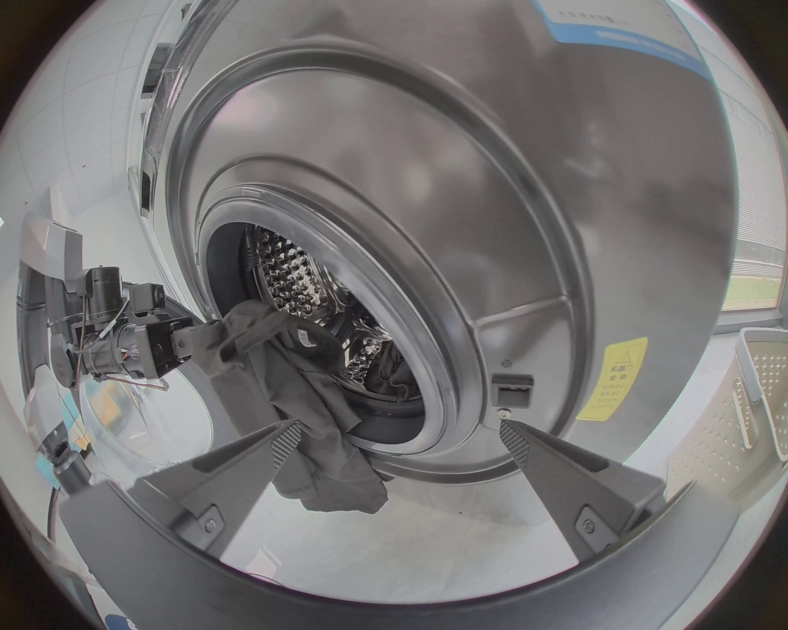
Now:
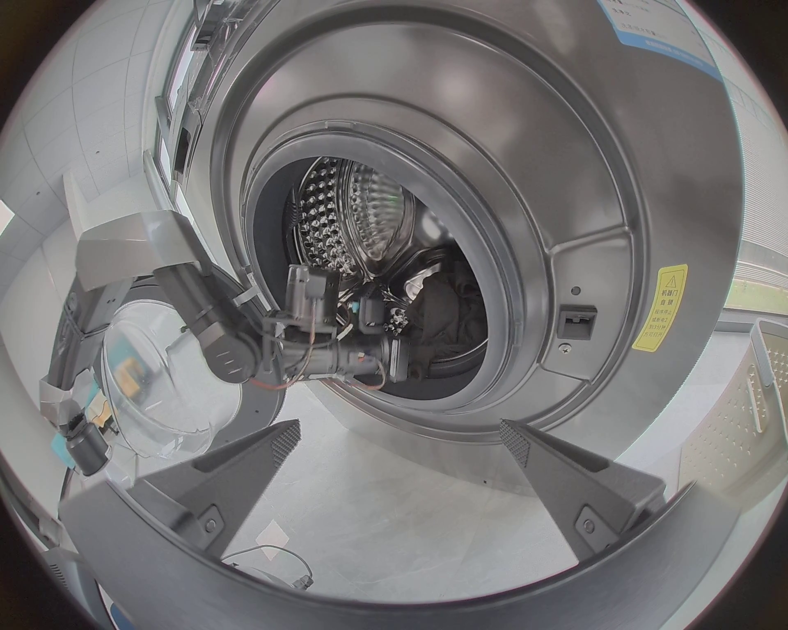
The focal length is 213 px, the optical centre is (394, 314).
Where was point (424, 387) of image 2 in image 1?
[385, 429]
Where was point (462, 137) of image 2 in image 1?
[363, 205]
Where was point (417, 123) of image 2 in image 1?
[320, 190]
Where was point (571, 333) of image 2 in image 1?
[508, 401]
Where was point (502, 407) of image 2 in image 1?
[455, 455]
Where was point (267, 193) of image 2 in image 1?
[216, 244]
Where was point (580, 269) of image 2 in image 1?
[509, 343]
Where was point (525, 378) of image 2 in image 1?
[470, 435]
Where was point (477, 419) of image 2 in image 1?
[435, 463]
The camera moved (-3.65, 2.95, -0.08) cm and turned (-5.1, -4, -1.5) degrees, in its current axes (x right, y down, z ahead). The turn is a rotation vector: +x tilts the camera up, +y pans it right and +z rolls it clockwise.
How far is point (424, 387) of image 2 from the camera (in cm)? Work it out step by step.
Match in image 1: (385, 429)
Lens distortion: too large to triangulate
Depth ≈ 27.4 cm
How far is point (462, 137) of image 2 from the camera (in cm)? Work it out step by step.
Match in image 1: (363, 205)
Lens distortion: too large to triangulate
Depth ≈ 7.7 cm
